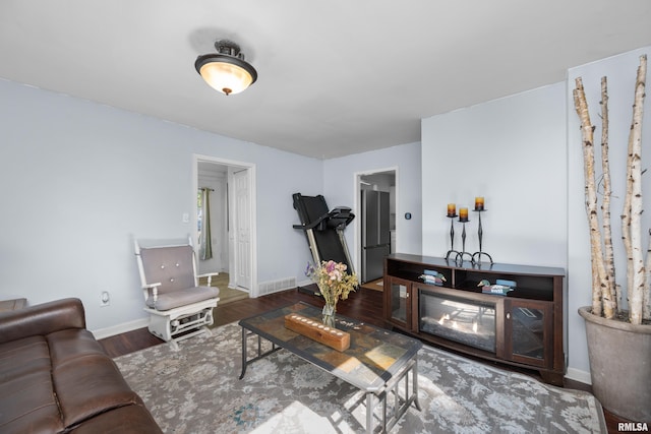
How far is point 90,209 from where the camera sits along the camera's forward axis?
2.74 m

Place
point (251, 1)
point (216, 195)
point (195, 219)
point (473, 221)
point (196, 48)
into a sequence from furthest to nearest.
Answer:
point (216, 195)
point (195, 219)
point (473, 221)
point (196, 48)
point (251, 1)

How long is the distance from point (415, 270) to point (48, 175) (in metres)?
3.90

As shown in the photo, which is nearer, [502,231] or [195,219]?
[502,231]

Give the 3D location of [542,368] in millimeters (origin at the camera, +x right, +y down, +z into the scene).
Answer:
(1660, 1159, 1986)

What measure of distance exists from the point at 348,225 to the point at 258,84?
325 centimetres

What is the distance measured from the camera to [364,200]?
5141 millimetres

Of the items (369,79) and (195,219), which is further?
(195,219)

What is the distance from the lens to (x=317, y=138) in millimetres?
4035

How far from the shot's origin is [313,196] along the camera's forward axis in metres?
5.20

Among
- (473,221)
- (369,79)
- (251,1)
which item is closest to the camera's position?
(251,1)

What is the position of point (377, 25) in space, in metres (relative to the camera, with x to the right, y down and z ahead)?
(0.34, -1.23, 1.67)

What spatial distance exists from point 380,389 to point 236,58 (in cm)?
219

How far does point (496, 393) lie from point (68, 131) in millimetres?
4457

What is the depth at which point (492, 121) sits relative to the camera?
2.68 meters

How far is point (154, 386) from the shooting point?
6.40 ft

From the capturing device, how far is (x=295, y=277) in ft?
16.0

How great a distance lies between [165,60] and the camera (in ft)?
6.62

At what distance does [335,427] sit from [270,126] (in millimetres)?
3238

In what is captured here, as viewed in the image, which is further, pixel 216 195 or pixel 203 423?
pixel 216 195

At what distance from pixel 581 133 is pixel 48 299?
16.3ft

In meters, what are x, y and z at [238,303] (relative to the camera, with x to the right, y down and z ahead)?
(-1.33, 1.32, 3.96)

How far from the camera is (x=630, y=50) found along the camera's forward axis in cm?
191
